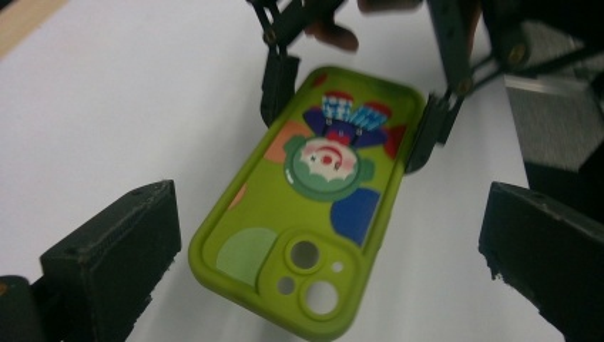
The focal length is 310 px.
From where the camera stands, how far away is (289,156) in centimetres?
15.9

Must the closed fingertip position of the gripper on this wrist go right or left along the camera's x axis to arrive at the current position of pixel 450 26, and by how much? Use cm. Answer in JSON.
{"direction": "right", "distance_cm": 5.2}

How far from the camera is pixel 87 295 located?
0.053 metres

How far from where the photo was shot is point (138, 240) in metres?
0.066

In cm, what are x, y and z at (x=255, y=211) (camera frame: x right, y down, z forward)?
(-2.1, 1.8, 14.1)

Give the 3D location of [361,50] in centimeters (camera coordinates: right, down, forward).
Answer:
(6.3, -12.8, 32.8)

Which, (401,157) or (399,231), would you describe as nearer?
(401,157)

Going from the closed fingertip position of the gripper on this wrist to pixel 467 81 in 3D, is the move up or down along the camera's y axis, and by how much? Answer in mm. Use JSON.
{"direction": "up", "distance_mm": 47}

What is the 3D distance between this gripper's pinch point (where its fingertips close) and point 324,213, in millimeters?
30

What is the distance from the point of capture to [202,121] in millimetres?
270

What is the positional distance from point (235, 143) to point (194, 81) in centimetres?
8.7

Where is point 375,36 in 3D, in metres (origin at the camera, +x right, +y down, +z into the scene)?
(0.081, -0.150, 0.342)

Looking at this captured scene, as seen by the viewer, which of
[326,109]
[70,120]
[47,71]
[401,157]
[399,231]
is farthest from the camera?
[47,71]

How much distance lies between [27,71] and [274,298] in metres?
0.341

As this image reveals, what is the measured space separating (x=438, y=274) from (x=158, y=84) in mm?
287

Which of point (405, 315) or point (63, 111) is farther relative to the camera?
point (63, 111)

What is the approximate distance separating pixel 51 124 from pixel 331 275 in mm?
278

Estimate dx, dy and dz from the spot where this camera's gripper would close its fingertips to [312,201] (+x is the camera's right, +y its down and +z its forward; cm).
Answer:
(-0.5, 0.7, 3.1)

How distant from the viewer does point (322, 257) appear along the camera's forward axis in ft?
0.420

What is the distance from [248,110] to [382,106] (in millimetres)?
140

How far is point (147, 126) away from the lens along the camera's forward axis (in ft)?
0.871

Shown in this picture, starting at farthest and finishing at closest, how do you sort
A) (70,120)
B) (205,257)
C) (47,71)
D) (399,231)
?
1. (47,71)
2. (70,120)
3. (399,231)
4. (205,257)

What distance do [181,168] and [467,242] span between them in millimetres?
222

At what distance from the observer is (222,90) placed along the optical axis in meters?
0.291

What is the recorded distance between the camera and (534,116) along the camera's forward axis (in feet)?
3.676

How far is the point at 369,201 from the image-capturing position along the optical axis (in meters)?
0.145

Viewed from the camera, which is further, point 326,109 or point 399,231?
point 399,231
